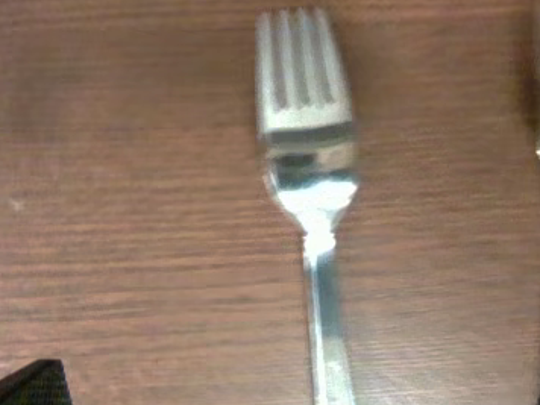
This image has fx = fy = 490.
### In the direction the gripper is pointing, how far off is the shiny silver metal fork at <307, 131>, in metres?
0.069

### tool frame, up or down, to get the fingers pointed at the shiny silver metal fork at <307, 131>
up

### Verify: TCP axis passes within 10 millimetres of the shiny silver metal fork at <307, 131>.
nope

